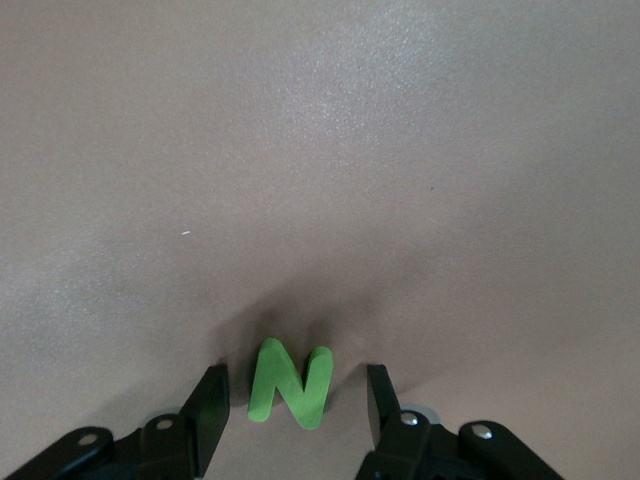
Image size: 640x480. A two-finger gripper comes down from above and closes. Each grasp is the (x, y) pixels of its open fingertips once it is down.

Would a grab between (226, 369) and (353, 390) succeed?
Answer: Yes

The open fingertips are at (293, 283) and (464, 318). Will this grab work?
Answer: No

